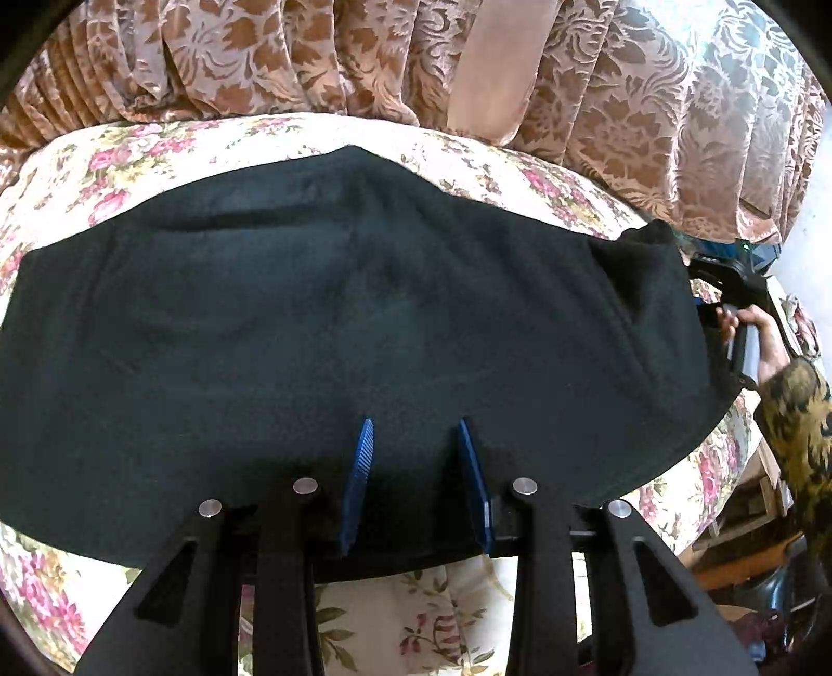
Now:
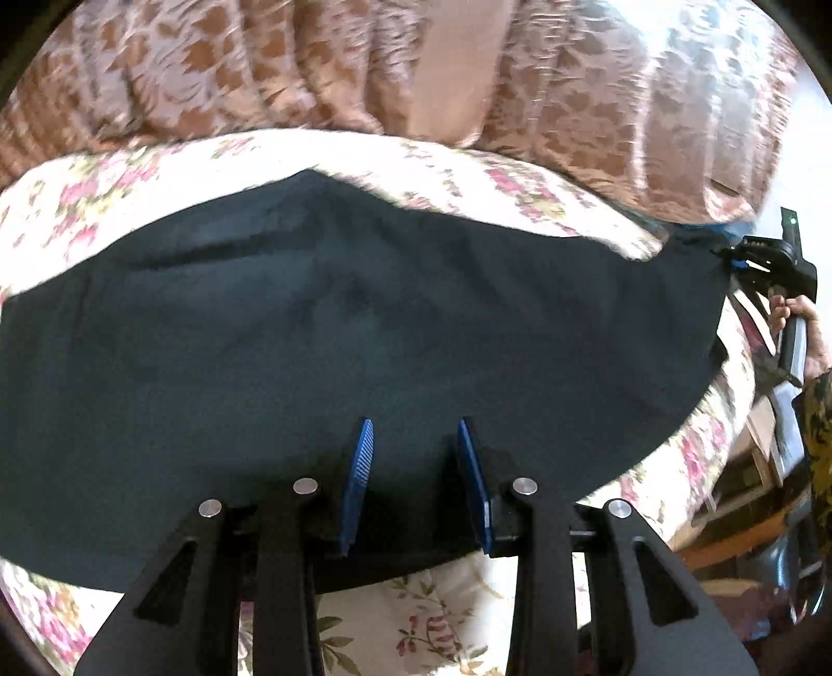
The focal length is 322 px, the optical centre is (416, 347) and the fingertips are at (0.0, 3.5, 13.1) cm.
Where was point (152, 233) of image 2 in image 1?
[183, 195]
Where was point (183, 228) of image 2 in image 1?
[216, 193]
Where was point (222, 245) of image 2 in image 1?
[255, 213]
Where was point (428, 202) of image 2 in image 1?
[466, 193]
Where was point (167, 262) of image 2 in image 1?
[196, 227]
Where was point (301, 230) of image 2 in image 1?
[338, 204]
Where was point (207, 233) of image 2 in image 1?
[241, 200]
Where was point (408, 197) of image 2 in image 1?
[447, 187]
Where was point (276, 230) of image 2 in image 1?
[312, 202]
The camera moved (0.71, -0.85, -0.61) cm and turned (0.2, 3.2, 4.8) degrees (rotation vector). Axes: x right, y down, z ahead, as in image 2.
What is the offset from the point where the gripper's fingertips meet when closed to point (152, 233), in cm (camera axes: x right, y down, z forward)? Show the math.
In image 1: (183, 195)
Lens distortion: too large to triangulate
Depth by eye ≈ 14.0 cm
Right of the camera ≈ -16.4 cm
Down from the camera ≈ -7.2 cm
From the fingertips = (right, down, depth) - fingertips = (-16.4, -7.2, 14.0) - (0.0, 3.5, 13.1) = (-16.4, -10.7, 0.9) cm
Would the fingertips close on that exact spot? no
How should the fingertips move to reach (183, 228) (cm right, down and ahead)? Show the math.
In image 1: (216, 193)
Lens distortion: too large to triangulate
Depth by eye ≈ 15.0 cm
Right of the camera ≈ -14.4 cm
Down from the camera ≈ -7.4 cm
From the fingertips = (right, down, depth) - fingertips = (-14.4, -7.4, 15.0) - (0.0, 3.5, 13.1) = (-14.4, -10.9, 1.9) cm
Would the fingertips close on that exact spot? no
